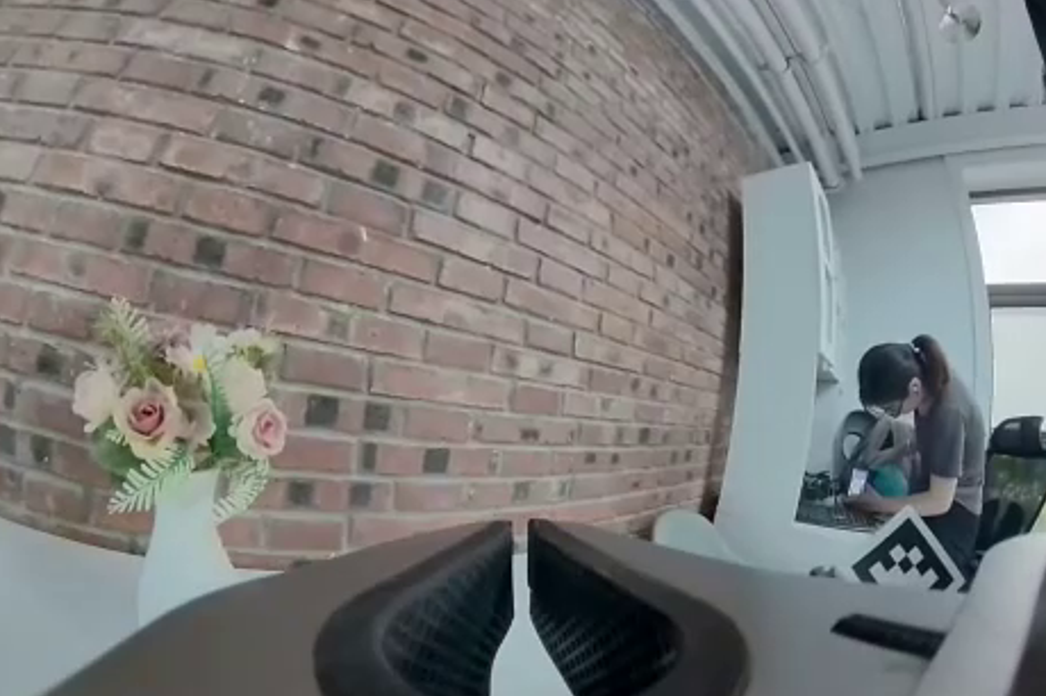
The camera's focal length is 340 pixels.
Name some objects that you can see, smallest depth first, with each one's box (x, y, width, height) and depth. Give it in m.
white chair: [653, 509, 93, 55]; 0.838 m
white cabinet: [807, 168, 37, 214]; 0.998 m

